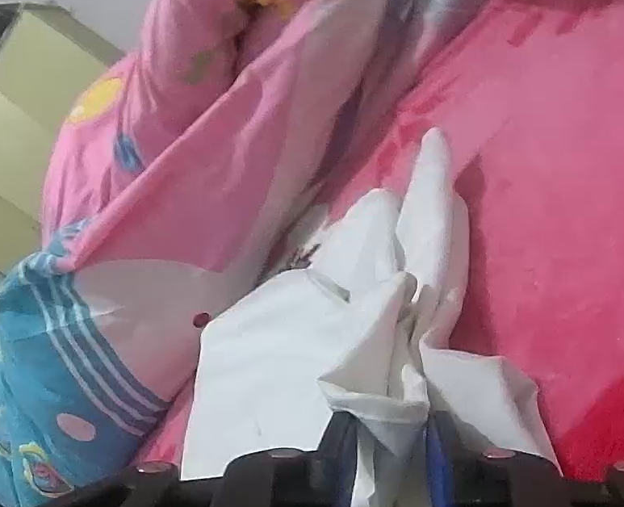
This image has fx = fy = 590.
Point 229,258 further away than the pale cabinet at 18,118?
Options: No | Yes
No
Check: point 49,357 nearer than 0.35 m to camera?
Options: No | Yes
No
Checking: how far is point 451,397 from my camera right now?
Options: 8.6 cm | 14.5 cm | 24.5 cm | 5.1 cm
14.5 cm
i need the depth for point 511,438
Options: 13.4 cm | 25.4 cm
13.4 cm
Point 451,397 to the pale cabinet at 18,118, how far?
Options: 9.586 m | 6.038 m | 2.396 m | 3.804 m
2.396 m
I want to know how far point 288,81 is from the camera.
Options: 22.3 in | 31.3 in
22.3 in
